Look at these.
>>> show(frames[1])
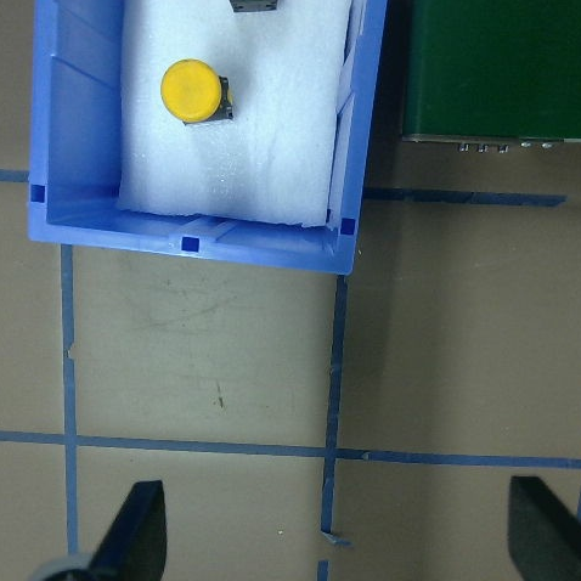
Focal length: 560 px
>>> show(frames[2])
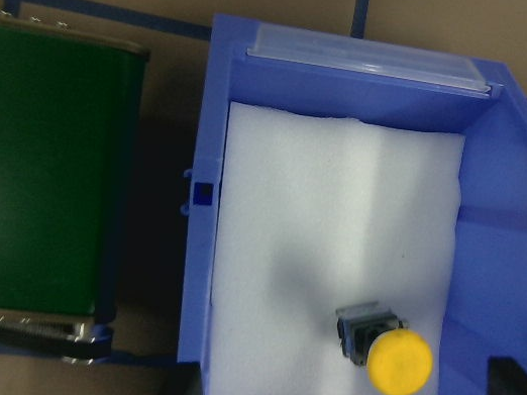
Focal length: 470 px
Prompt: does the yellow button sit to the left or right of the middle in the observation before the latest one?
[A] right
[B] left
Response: B

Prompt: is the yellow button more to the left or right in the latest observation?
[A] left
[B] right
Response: B

